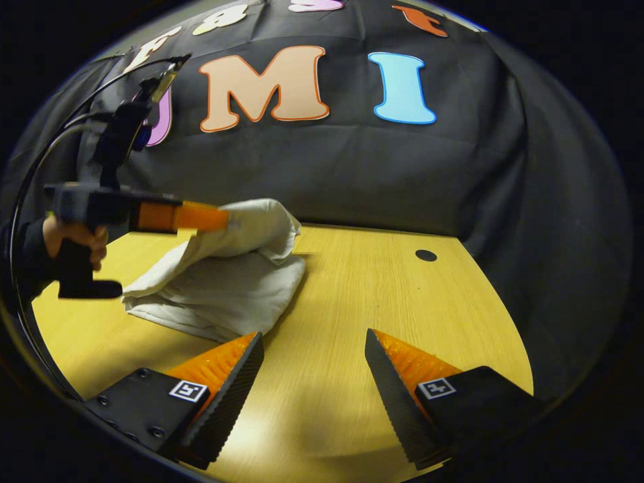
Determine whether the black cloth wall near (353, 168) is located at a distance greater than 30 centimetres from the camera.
Yes.
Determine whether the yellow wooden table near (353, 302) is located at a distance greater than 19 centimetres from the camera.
Yes.
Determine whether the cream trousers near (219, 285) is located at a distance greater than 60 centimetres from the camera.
No.
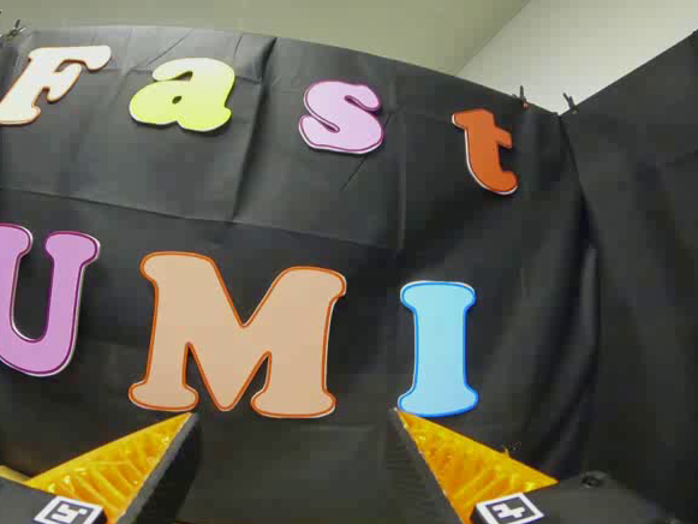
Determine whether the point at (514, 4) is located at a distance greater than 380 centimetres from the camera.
No.
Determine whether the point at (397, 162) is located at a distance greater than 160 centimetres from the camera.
No.
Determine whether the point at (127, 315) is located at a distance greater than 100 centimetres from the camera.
No.
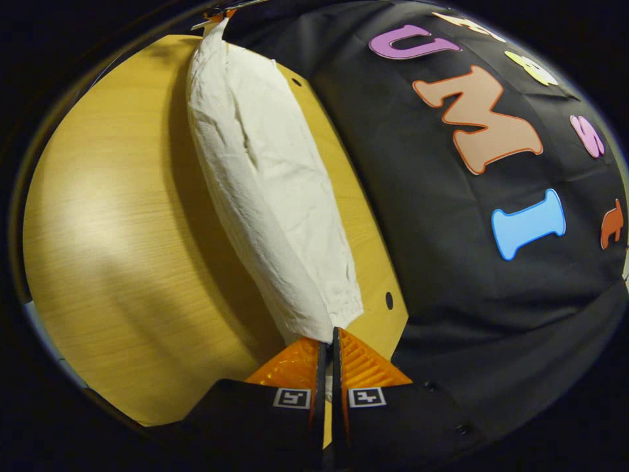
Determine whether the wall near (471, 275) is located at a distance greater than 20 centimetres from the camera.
Yes.
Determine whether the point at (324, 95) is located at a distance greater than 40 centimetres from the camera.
Yes.
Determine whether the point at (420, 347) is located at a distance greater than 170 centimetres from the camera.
No.
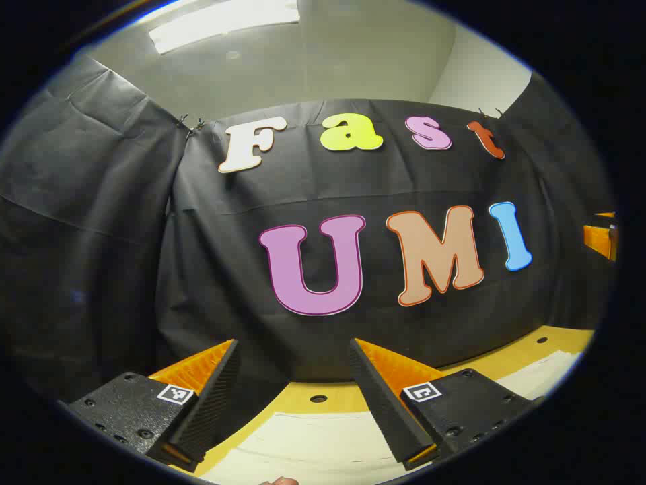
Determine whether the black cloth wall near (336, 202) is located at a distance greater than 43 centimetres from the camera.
Yes.
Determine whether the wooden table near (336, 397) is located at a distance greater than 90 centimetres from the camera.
No.
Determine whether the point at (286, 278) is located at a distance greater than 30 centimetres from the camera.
Yes.
